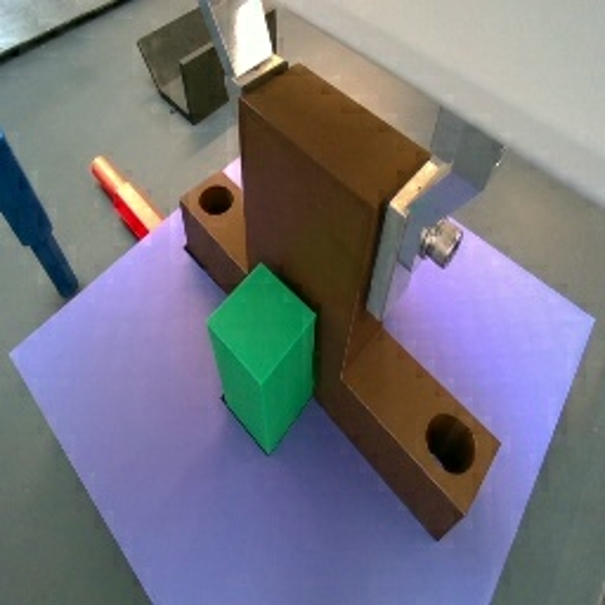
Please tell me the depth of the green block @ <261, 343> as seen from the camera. Depth: 139 millimeters.
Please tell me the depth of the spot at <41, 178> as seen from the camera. Depth: 339 millimeters.
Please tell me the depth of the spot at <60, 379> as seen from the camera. Depth: 189 millimeters.
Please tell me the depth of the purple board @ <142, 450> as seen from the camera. Depth: 173 millimeters.
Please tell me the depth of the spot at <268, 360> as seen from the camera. Depth: 136 millimeters.
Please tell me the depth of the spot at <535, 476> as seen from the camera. Depth: 170 millimeters.
